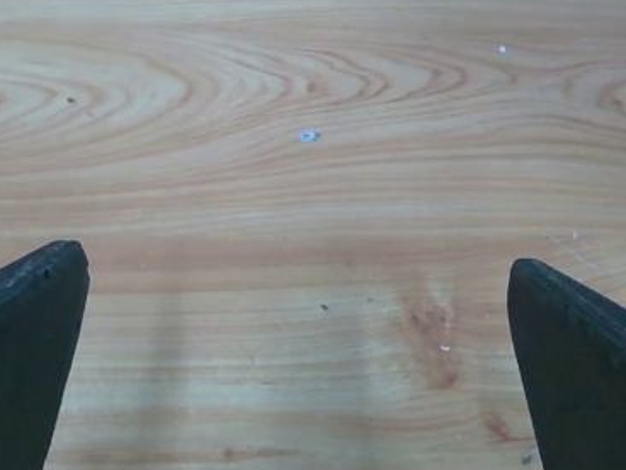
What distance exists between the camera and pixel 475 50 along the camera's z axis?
274mm

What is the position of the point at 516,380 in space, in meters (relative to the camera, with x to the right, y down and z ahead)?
(0.060, 0.042, 0.221)

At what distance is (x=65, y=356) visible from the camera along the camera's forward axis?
0.457ft

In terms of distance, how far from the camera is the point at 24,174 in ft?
0.808

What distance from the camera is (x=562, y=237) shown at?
0.241 metres

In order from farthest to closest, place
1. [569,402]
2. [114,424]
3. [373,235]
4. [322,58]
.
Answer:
[322,58]
[373,235]
[114,424]
[569,402]

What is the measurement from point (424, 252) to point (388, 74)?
72mm

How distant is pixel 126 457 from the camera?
0.209m

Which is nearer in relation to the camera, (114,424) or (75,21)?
(114,424)

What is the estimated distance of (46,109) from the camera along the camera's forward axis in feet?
0.847

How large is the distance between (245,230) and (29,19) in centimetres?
12.5

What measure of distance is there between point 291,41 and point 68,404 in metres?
0.149

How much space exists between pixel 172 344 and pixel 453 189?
0.104 m

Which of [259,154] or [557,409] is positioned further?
[259,154]

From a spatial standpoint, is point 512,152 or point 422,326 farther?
point 512,152

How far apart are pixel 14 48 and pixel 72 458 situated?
15.3 cm

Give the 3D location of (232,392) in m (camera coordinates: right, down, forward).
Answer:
(-0.024, 0.045, 0.218)

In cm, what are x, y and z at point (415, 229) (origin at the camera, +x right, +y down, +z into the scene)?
(3.4, -0.2, 24.2)

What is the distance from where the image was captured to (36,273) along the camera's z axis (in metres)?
0.122

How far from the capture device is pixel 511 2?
11.23 inches

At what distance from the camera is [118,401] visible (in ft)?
0.708

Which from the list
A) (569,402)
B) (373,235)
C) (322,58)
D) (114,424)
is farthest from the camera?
(322,58)
